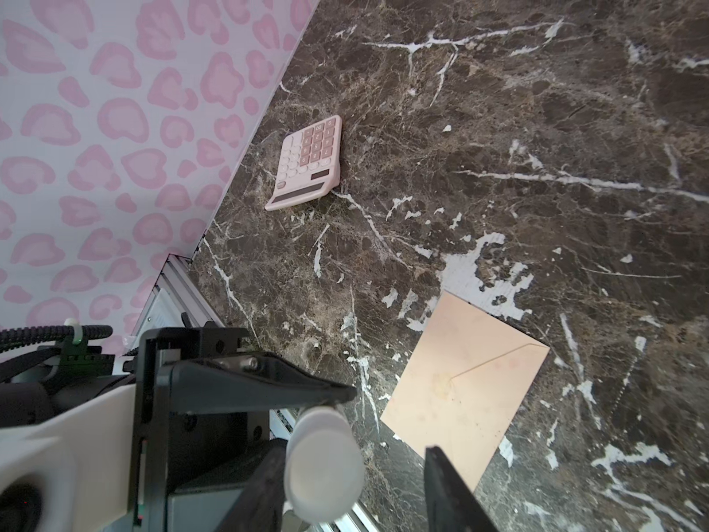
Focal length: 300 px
Could you check which is nearer to the camera, the spot at (321, 469) or the spot at (426, 168)? Format: JSON
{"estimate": "spot at (321, 469)"}
How far away from the viewer does the spot at (613, 319) sit (cm)? Format: JSON
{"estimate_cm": 26}
I'm trying to figure out if the spot at (507, 99) or the spot at (609, 304) is closer to the camera. Which? Format: JSON
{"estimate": "spot at (609, 304)"}
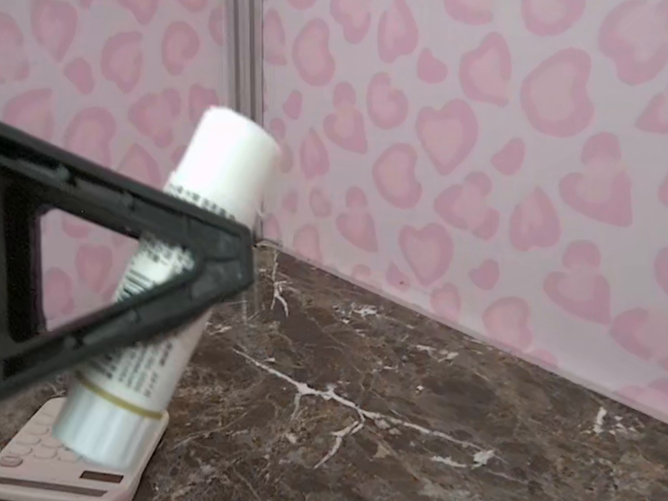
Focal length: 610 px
Could you check which is nearer to the camera, the spot at (183, 230) or the spot at (115, 115)? Format: JSON
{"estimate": "spot at (183, 230)"}
How far away from the viewer does the spot at (456, 341) sit (cm)? Format: JSON
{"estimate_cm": 67}
I'm trying to figure out if the spot at (97, 393) or the spot at (551, 406) is closer to the camera. Which? Format: JSON
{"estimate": "spot at (97, 393)"}
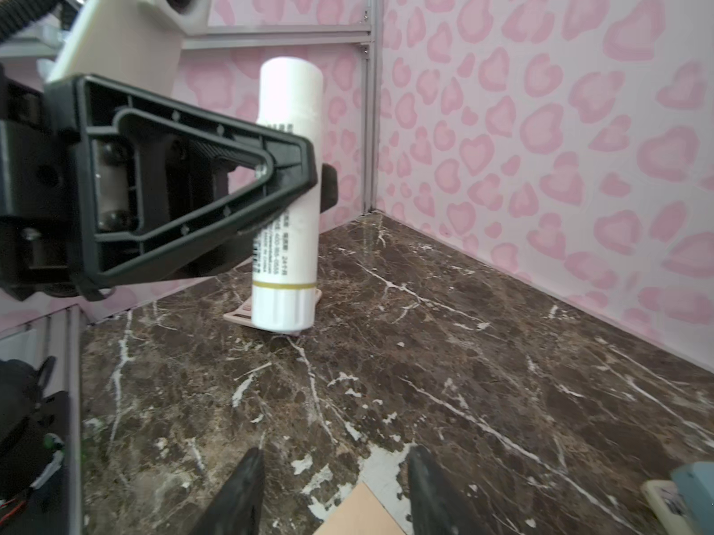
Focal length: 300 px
Could you check which is nearer to the camera, the spot at (118, 63) or the spot at (536, 152)? Format: JSON
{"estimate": "spot at (118, 63)"}
How far away from the viewer does the spot at (198, 384) sit (cm)? Format: JSON
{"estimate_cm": 41}
I'm trying to figure out if the spot at (284, 502) or the spot at (404, 228) is closer to the camera. Which? Format: JSON
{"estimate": "spot at (284, 502)"}
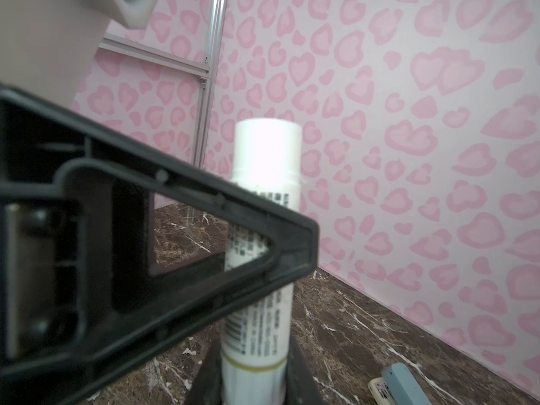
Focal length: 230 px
Could you check which is nearer to the camera, the spot at (99, 104) or the spot at (340, 274)? Format: JSON
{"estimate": "spot at (99, 104)"}
How far away from the viewer does the spot at (182, 24) sit (cm)? Format: JSON
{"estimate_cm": 61}
I'm trying to figure out if the spot at (28, 28) or the spot at (437, 27) is closer to the camera. Which? Format: JSON
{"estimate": "spot at (28, 28)"}
